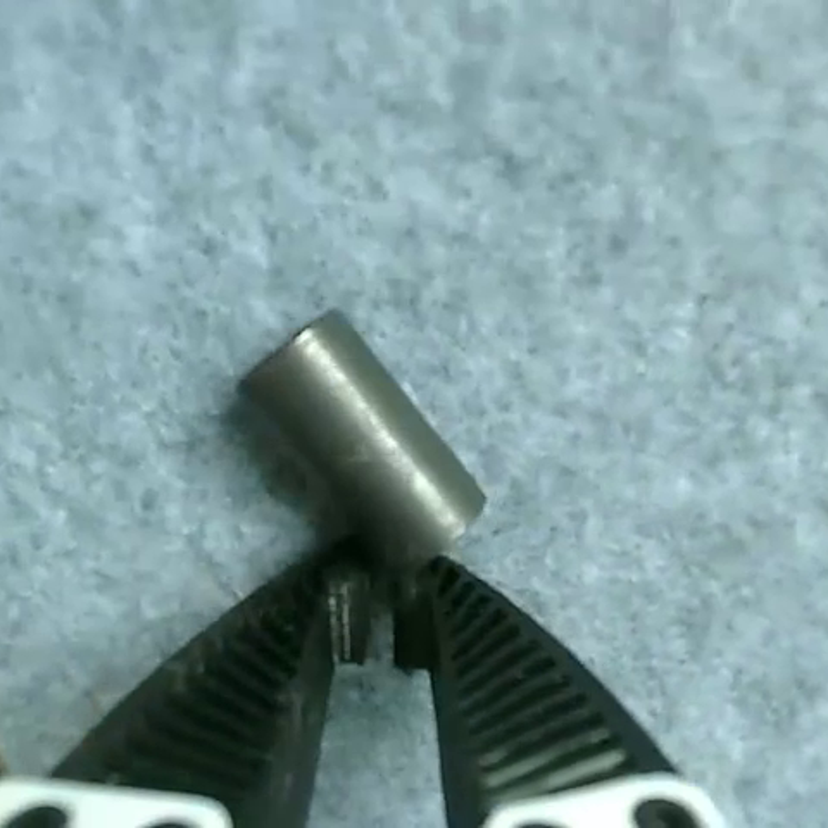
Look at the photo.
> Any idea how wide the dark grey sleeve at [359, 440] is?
0.6 in
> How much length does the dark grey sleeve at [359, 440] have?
1.3 in
